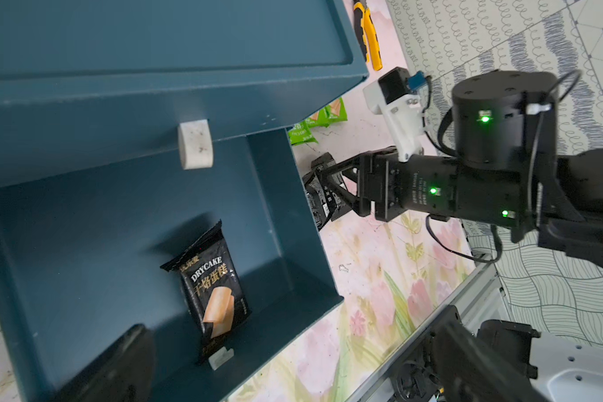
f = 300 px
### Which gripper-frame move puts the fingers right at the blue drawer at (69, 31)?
6.9 cm to the left, 8.3 cm up and 3.6 cm forward.

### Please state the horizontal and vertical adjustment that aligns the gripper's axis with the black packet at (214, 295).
6.1 cm to the left and 9.1 cm down.

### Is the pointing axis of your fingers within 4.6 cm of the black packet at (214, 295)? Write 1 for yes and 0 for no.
0

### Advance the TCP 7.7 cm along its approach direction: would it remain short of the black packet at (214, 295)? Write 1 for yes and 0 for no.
1

